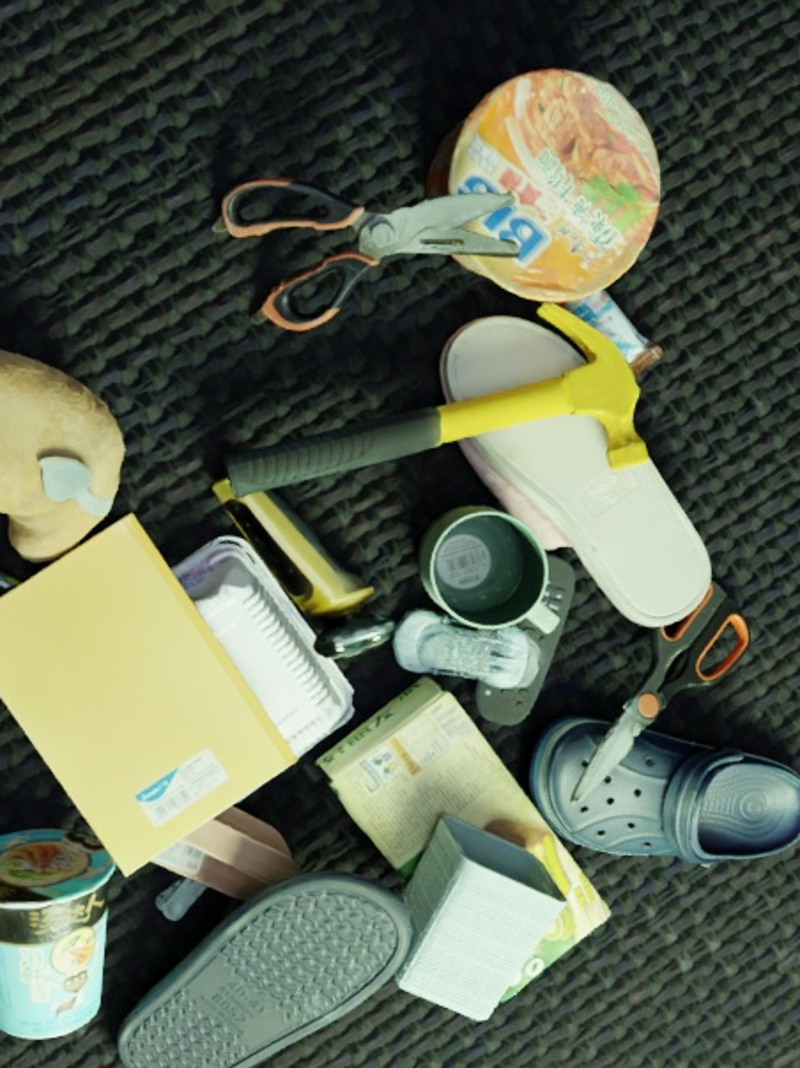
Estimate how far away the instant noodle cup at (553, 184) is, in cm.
113.1
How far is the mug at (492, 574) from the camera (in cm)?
117.9
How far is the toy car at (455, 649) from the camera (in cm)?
121.9
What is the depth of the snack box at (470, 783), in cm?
125.0
